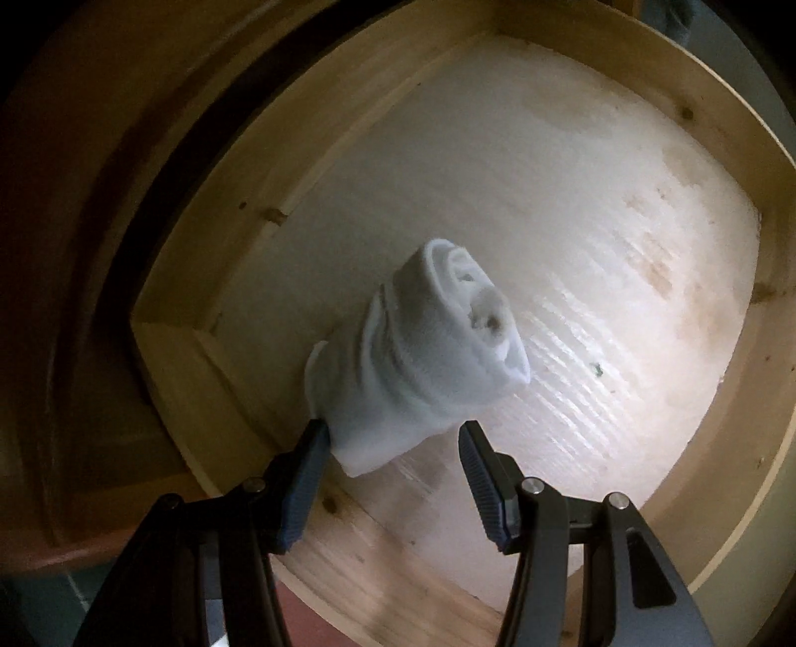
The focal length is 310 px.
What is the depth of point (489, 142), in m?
0.14
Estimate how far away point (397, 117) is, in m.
0.15
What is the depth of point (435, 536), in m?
0.13
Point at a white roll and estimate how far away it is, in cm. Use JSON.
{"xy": [435, 349], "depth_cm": 8.4}
